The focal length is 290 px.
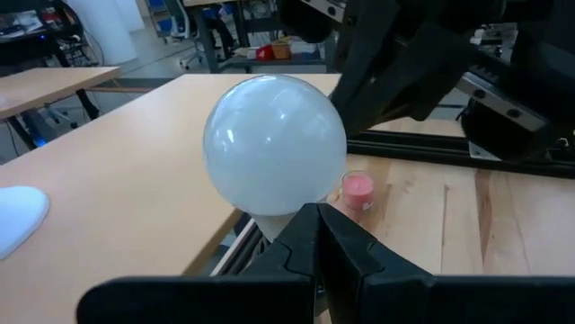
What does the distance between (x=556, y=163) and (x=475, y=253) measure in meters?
0.243

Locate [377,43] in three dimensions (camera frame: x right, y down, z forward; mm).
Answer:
(44, -60, 144)

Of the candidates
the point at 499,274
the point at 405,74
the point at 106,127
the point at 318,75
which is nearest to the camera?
the point at 405,74

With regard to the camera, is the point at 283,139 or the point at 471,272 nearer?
the point at 283,139

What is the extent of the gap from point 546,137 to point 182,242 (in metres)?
0.442

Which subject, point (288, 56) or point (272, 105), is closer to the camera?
point (272, 105)

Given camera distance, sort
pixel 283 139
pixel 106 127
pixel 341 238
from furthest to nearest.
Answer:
pixel 106 127 → pixel 283 139 → pixel 341 238

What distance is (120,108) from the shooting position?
1.001 meters

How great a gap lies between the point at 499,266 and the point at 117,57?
5083 mm

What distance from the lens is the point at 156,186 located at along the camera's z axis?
1.896 ft

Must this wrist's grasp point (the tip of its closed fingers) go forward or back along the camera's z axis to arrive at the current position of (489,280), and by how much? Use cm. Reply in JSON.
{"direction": "back", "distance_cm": 7.5}

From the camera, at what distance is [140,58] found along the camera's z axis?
14.970 ft

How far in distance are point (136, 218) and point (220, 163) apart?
47.5cm

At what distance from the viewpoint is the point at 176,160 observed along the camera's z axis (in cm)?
65.2

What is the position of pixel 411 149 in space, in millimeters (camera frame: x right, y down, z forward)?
(230, -28, 552)

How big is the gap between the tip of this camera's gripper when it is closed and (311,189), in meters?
0.010

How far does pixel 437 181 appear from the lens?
19.36 inches

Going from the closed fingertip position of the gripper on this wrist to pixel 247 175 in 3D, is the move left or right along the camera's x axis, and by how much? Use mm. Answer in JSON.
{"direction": "left", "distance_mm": 26}

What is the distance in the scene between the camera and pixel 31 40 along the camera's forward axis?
1.839 metres

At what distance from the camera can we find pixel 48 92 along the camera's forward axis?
1132mm

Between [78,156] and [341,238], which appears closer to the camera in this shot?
[341,238]

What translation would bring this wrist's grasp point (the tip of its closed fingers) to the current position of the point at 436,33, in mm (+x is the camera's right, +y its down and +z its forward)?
(59, -81, 27)

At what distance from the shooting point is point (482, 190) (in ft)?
1.510

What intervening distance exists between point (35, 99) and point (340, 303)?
1412 mm

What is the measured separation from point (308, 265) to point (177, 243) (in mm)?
435

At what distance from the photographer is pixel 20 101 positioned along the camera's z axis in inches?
42.25

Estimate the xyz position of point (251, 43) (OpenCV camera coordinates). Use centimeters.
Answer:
(-39.9, -123.4, 296.2)
